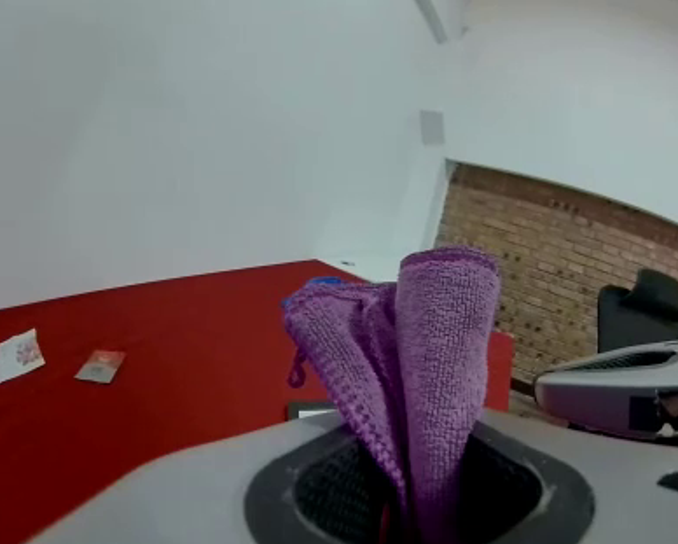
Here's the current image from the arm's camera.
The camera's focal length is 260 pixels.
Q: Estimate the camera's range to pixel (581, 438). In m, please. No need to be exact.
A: Somewhere near 0.05 m.
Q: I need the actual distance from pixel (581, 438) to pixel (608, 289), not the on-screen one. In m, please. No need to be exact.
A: Best guess: 1.19 m.
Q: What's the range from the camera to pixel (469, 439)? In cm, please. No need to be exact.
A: Estimated at 7 cm.
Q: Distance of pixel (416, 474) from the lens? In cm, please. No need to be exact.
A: 7 cm, roughly.
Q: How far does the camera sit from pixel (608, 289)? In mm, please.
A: Roughly 699 mm from the viewpoint.
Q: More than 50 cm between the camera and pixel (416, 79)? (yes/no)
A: Yes
